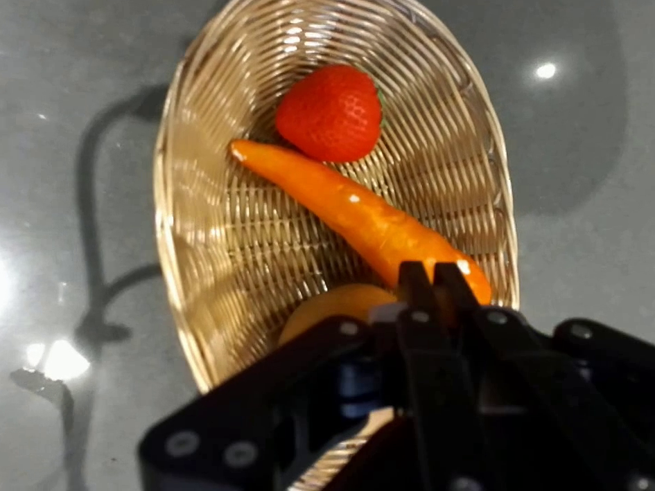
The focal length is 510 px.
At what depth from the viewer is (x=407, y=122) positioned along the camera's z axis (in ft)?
0.84

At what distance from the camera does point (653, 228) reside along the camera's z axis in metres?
0.36

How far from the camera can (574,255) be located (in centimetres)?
33.4

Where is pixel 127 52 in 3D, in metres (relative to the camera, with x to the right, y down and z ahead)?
(-0.088, -0.086, 0.228)

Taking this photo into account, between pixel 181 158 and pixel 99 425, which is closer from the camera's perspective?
pixel 181 158

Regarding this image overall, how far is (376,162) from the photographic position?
0.27 m

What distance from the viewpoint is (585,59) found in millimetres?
325

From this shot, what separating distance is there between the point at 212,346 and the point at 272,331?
0.05 m

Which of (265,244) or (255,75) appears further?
(265,244)

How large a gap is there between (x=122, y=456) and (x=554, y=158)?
297mm

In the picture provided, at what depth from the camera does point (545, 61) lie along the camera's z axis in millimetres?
313

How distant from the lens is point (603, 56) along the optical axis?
33.0 centimetres

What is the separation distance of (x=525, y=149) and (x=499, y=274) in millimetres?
105

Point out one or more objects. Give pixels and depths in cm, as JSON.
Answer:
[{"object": "oval wicker basket", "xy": [202, 223], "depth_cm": 21.9}, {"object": "glossy gray counter", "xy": [624, 259], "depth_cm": 35.3}, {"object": "carrot", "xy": [347, 206], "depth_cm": 23.2}, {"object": "pear", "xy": [333, 302], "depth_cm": 22.2}, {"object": "red strawberry", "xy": [330, 113], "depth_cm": 21.8}]

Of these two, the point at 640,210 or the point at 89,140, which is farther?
the point at 640,210

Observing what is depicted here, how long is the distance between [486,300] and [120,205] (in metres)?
0.17

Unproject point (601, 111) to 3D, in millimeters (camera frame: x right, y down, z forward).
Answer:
(183, -89, 333)

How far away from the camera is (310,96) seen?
0.720 feet
